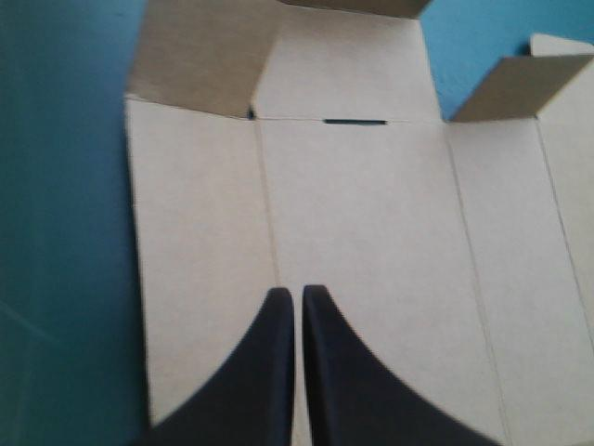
what's the forward distance to the box located at 371,232 from the fingertips along the gripper's pointing direction
Options: 10 inches | 21 inches
10 inches
Is the box located at 371,232 positioned to the left or right of the gripper in this frame?
Options: right | left
right
